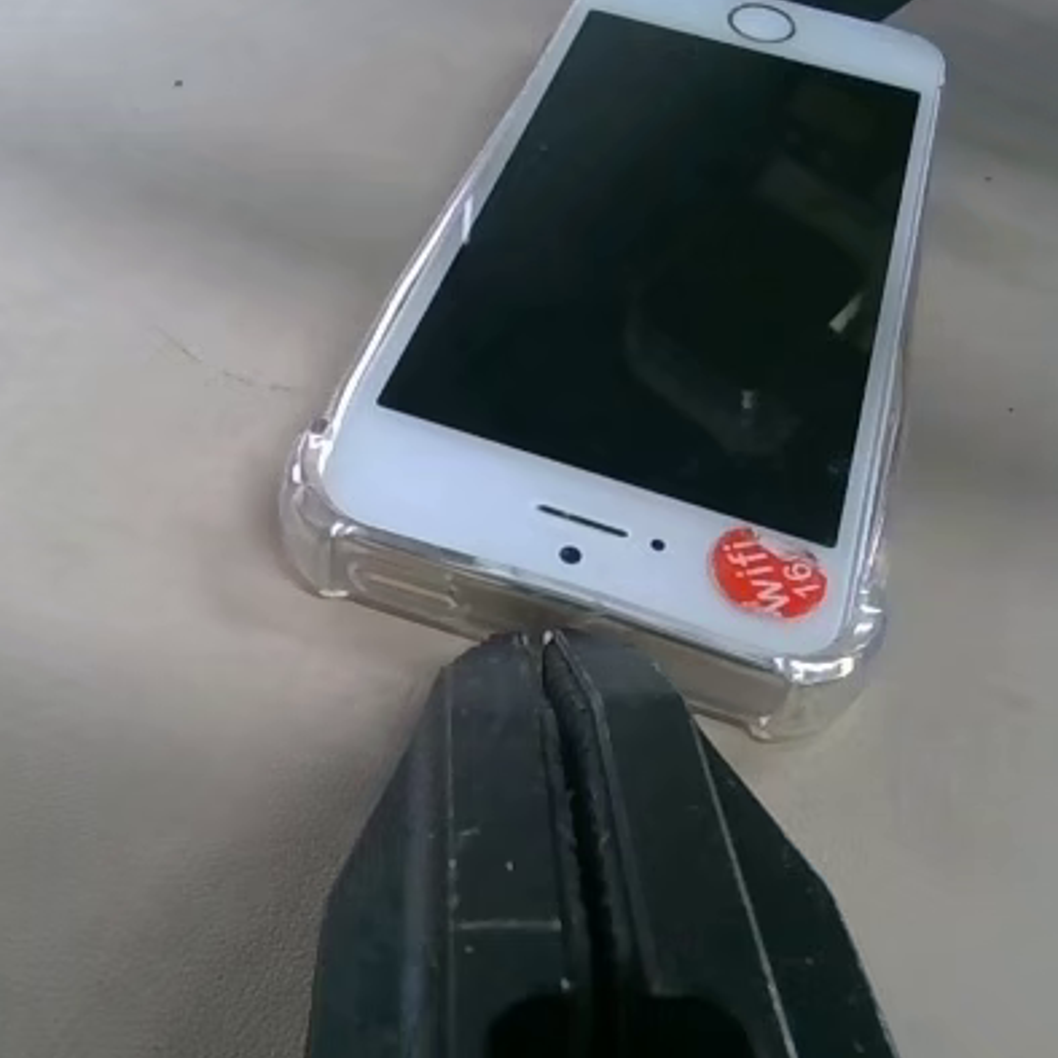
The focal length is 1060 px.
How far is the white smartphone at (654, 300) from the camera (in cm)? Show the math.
Actual span ≈ 6.0 cm
Edge pixels: (424, 243), (899, 362)
Span in pixels = √((899 - 424)² + (362 - 243)²) = 490 px
Distance from the camera = focal length · actual span / span in pixels = 1060 · 6.0 / 490 = 13.0 cm
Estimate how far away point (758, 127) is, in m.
0.149
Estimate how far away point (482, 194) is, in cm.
13.3
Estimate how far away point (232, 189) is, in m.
0.147
